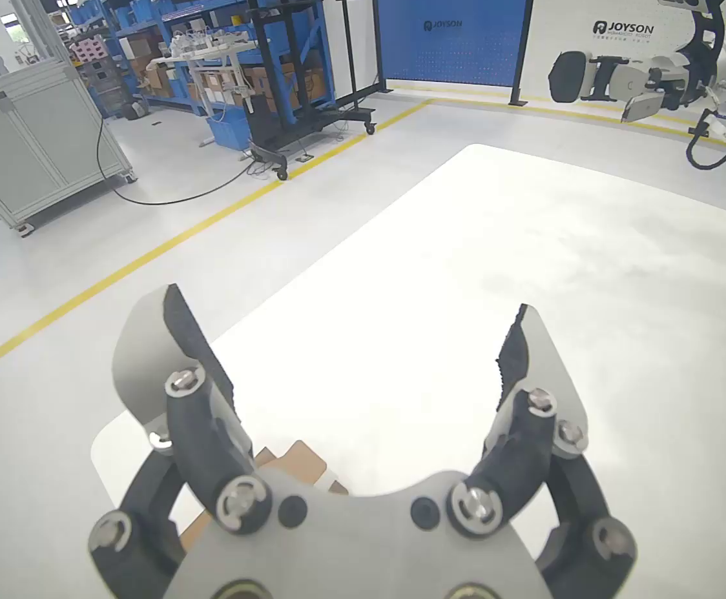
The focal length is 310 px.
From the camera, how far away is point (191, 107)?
165.09 inches

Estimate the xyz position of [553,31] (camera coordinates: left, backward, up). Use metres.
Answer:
(-1.533, -2.301, 2.153)

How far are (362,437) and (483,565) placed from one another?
302 millimetres

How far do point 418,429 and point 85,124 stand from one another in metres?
3.21

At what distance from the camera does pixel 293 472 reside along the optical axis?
269 millimetres

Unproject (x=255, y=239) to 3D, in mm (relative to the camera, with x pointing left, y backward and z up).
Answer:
(598, -1706, 332)

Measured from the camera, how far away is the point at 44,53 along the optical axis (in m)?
1.84

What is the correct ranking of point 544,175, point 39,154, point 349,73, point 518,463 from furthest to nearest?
point 349,73 > point 39,154 > point 544,175 > point 518,463

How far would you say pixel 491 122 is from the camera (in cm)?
258.3

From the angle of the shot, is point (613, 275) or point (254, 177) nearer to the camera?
point (613, 275)

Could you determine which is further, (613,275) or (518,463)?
(613,275)

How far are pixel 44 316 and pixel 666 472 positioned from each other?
2.21 meters

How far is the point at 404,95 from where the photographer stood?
342.4cm

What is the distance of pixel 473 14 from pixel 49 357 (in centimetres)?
386.2

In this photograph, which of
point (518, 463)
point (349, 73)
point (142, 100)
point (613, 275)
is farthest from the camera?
point (142, 100)

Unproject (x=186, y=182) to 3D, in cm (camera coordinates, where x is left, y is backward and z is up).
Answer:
(139.7, -238.0, 92.7)

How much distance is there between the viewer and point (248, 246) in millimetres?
1669

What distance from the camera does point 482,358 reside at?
0.39 meters

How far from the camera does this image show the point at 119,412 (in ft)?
3.43

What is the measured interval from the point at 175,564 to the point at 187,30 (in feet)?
16.45

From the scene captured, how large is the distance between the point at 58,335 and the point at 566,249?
1947mm

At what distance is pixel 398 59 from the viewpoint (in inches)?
128.26

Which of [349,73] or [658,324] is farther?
[349,73]
